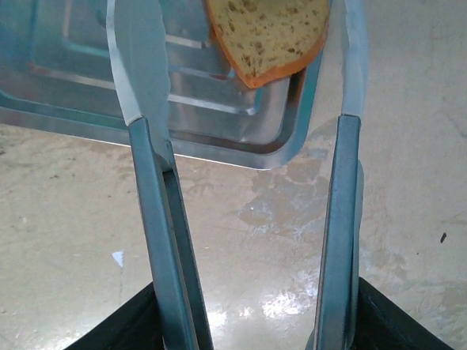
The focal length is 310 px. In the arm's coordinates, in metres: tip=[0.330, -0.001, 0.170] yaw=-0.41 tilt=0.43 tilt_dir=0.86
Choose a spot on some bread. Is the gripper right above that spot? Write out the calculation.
Bread: pixel (270, 39)
Spot straight below the gripper: (232, 213)
Offset right in the image ≈ 0.028 m
Offset up in the image ≈ 0.131 m
Image right, in the arm's axes = (cos(yaw), sin(yaw)) = (cos(-0.41), sin(-0.41)) = (0.917, -0.399)
Image up, in the arm's axes = (-sin(yaw), cos(yaw)) = (0.399, 0.917)
Move = offset right × image right + offset up × image up = 0.028 × (0.917, -0.399) + 0.131 × (0.399, 0.917) = (0.078, 0.109) m
Goal = tip + move = (0.330, -0.001) + (0.078, 0.109) = (0.408, 0.108) m
Length of the move = √(0.078² + 0.109²) = 0.134 m
Lined up (within 0.02 m)? 0.134 ≥ 0.02, so no
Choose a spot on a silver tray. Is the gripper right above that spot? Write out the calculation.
Silver tray: pixel (57, 87)
Spot straight below the gripper: (232, 213)
Offset right in the image ≈ -0.131 m
Offset up in the image ≈ 0.101 m
Image right, in the arm's axes = (cos(yaw), sin(yaw)) = (cos(-0.41), sin(-0.41)) = (0.917, -0.399)
Image up, in the arm's axes = (-sin(yaw), cos(yaw)) = (0.399, 0.917)
Move = offset right × image right + offset up × image up = -0.131 × (0.917, -0.399) + 0.101 × (0.399, 0.917) = (-0.080, 0.145) m
Goal = tip + move = (0.330, -0.001) + (-0.080, 0.145) = (0.250, 0.144) m
Length of the move = √((-0.080)² + 0.145²) = 0.166 m
Lined up (within 0.02 m)? 0.166 ≥ 0.02, so no
